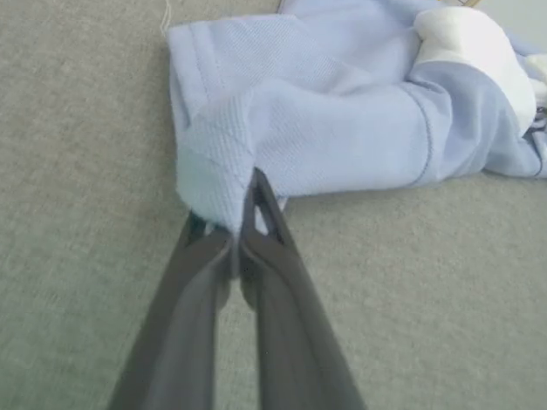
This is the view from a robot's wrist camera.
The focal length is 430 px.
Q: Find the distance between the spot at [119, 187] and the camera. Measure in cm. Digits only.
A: 13.3
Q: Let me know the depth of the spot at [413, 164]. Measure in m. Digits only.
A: 0.175
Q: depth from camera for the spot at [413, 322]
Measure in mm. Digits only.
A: 175
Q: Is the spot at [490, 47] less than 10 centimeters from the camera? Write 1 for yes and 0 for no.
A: 0
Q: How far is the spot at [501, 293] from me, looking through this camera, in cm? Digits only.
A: 21.0
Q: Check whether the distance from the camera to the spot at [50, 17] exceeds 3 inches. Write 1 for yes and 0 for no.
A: 1
